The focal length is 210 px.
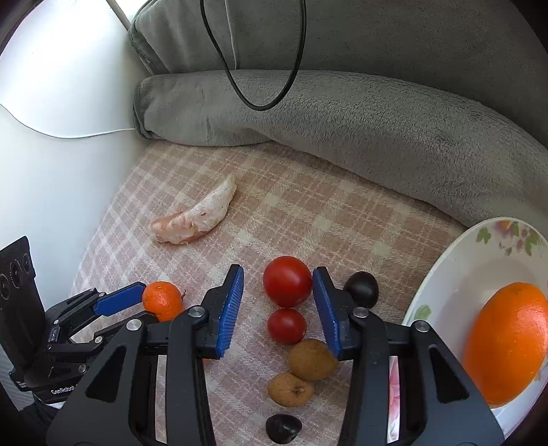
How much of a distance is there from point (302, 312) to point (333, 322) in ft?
0.211

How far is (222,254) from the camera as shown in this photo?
0.173 meters

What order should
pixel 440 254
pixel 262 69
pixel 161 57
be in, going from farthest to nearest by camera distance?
pixel 161 57, pixel 262 69, pixel 440 254

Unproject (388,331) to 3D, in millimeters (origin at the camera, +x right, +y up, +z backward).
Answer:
(46, -44, -69)

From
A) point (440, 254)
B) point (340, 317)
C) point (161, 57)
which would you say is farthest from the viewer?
point (161, 57)

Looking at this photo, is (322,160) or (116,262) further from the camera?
(116,262)

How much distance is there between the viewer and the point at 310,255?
0.496 feet

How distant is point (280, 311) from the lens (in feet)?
0.407

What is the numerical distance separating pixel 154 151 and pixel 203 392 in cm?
33.8

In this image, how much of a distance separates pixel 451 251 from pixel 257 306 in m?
0.134

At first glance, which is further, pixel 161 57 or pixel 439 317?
pixel 161 57

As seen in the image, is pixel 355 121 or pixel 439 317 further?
pixel 355 121

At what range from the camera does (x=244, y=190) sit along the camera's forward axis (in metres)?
0.193

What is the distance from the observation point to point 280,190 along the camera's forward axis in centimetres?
18.1

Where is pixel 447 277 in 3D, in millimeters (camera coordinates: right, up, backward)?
(99, -32, -89)

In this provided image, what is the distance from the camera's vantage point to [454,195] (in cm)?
10.7

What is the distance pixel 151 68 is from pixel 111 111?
0.096m

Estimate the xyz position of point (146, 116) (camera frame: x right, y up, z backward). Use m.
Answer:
(-0.196, 0.161, -0.255)

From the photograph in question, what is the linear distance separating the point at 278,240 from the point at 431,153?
0.127 metres

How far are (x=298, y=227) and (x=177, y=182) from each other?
0.518 ft

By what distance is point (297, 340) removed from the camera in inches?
4.55

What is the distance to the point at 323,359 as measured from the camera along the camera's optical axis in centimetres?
10.0

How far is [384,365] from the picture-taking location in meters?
0.048
